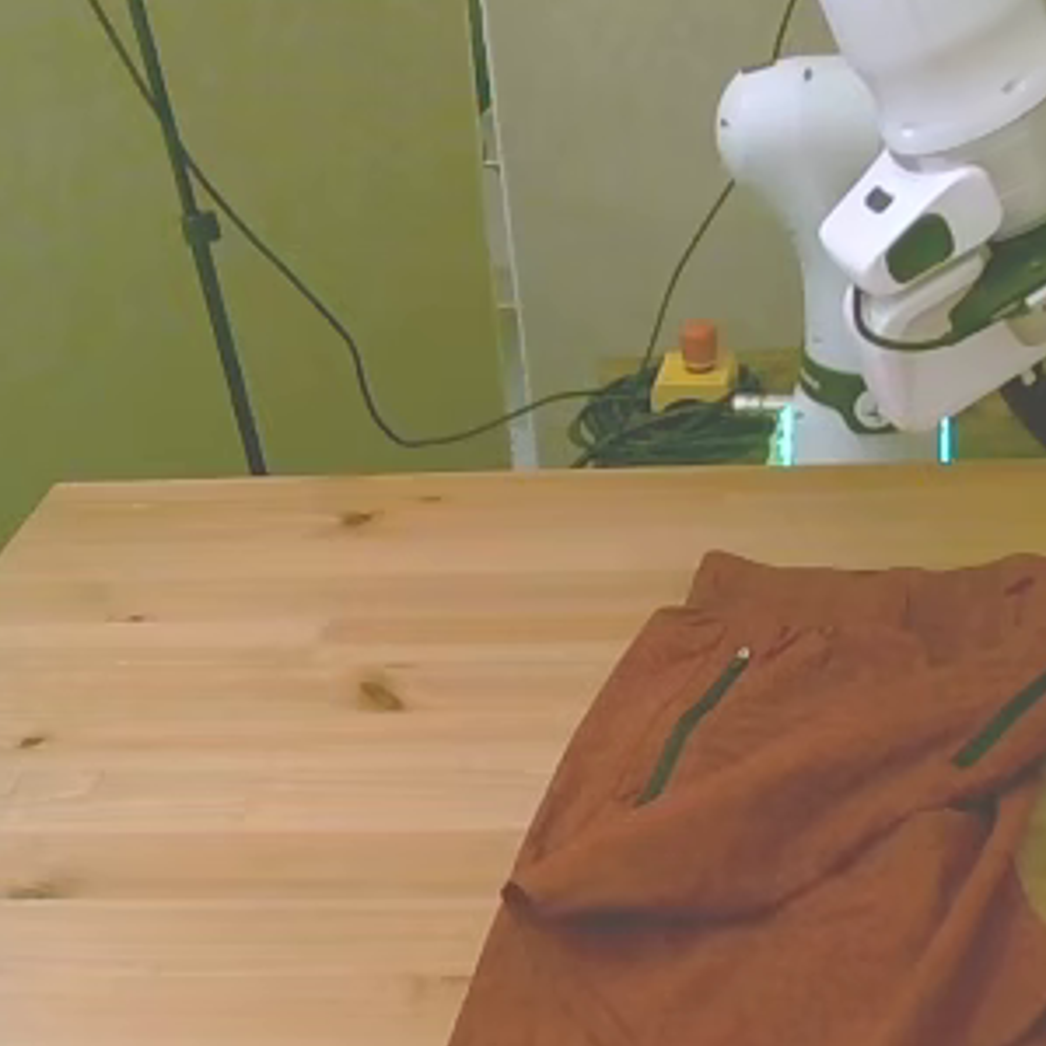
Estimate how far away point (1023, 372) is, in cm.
66.8
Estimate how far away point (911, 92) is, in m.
0.570
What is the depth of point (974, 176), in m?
0.583
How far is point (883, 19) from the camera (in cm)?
54.8
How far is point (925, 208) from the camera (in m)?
0.596
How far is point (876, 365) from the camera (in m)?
0.634
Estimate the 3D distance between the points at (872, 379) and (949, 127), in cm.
12.1
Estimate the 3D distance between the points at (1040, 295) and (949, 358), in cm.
5.0
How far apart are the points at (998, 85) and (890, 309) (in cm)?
10.4
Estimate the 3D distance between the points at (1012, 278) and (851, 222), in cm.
7.8
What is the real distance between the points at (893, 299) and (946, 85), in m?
0.092
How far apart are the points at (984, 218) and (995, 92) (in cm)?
5.2
